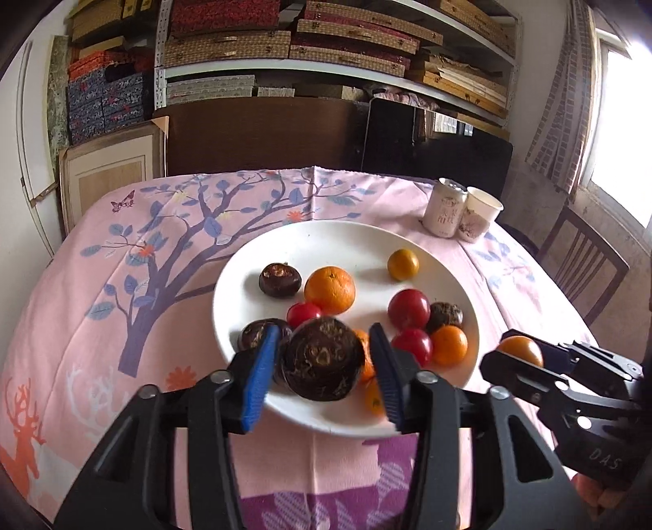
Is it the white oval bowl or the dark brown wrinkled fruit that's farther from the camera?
the white oval bowl
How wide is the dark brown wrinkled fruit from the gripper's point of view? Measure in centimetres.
4 cm
